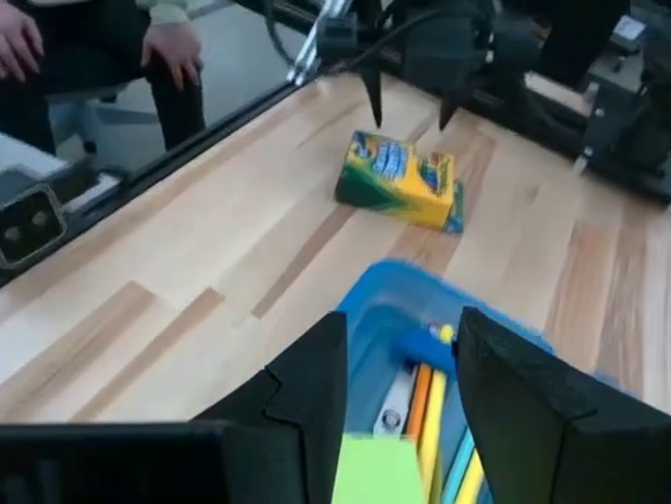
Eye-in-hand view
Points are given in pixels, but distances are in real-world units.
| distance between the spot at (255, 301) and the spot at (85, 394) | 110 mm |
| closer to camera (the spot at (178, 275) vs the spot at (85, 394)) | the spot at (85, 394) |
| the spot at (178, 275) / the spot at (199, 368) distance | 72 mm |
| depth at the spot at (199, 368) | 274 mm |
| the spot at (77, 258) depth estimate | 309 mm |
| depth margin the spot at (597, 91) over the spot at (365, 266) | 233 mm |
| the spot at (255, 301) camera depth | 311 mm |
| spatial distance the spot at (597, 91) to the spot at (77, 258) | 621 mm |
